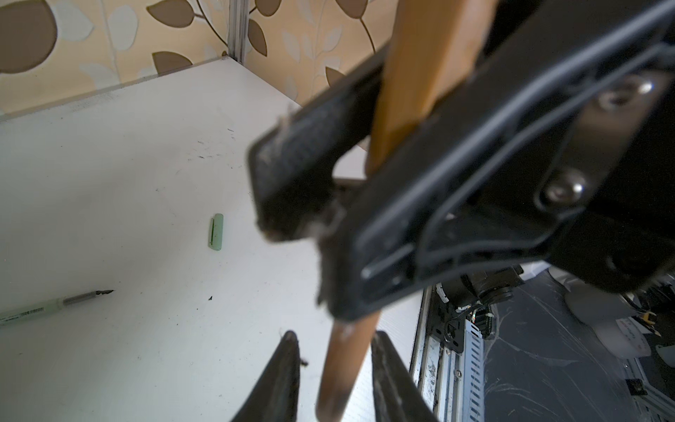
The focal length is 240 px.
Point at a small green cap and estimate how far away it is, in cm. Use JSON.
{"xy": [215, 232], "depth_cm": 35.9}
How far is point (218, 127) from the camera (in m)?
0.492
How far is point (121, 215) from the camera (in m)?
0.331
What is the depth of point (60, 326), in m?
0.248
